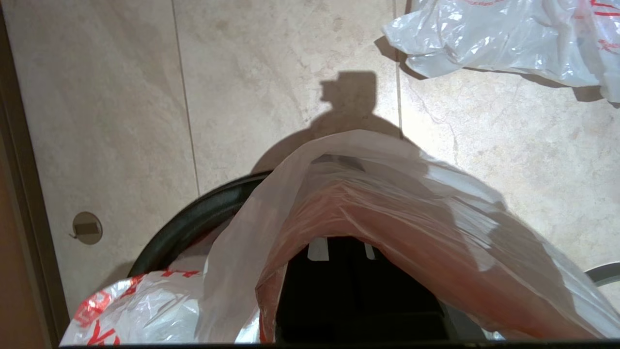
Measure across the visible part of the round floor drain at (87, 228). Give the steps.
True size ≈ 5.7 cm
Edge pixels: (87, 212), (87, 244)
Size in the image = 244 − 212 = 32 px
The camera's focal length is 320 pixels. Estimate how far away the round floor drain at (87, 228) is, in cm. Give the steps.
Depth = focal length × true size / size in the image = 320 × 5.7 / 32 = 57.0 cm
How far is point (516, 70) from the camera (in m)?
0.340
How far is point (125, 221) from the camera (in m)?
0.518
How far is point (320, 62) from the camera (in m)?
0.414
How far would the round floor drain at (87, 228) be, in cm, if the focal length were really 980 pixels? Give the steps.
Depth = focal length × true size / size in the image = 980 × 5.7 / 32 = 174.6 cm
